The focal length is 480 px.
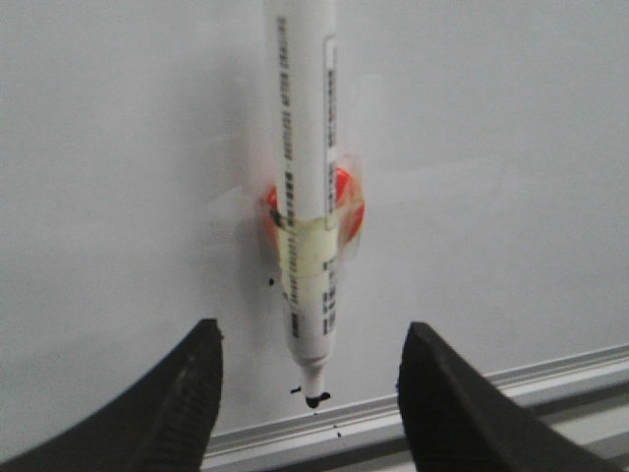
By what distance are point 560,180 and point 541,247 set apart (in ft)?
0.088

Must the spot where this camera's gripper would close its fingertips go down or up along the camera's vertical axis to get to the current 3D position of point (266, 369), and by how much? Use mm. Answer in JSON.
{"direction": "down", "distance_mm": 20}

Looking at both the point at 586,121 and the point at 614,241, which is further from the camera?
the point at 614,241

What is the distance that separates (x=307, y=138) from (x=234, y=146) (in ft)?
0.091

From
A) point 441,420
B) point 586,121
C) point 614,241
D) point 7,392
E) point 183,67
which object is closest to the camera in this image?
point 441,420

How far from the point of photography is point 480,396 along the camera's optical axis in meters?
0.083

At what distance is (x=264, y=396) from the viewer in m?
0.173

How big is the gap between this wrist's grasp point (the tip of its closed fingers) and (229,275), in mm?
43

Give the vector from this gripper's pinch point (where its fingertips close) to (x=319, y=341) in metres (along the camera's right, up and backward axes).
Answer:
(0.002, -0.002, -0.021)

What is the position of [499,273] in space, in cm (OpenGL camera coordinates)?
(6.9, -2.1, -18.2)

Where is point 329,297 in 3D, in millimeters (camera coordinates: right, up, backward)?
(4, -23, -134)

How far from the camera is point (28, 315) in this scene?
13.3 centimetres

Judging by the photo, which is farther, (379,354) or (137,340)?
(379,354)

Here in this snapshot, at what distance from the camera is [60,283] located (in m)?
0.132

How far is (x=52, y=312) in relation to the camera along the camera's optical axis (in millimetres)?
135

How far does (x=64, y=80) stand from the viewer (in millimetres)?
111

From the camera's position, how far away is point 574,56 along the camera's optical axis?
0.150 m

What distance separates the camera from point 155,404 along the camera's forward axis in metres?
0.077

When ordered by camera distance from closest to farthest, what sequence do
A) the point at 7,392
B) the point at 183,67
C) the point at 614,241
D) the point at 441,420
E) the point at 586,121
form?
the point at 441,420, the point at 183,67, the point at 7,392, the point at 586,121, the point at 614,241

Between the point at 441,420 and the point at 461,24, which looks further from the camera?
the point at 461,24

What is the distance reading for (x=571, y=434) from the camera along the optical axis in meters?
0.245

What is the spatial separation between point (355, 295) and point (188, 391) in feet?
0.287

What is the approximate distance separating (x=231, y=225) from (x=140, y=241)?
0.025m

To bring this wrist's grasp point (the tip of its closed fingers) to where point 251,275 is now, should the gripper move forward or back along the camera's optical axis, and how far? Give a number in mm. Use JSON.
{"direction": "forward", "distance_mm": 33}

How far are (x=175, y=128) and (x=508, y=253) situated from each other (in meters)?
0.125

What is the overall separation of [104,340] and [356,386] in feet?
0.304

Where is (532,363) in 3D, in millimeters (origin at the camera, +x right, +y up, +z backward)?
(94, -64, -212)
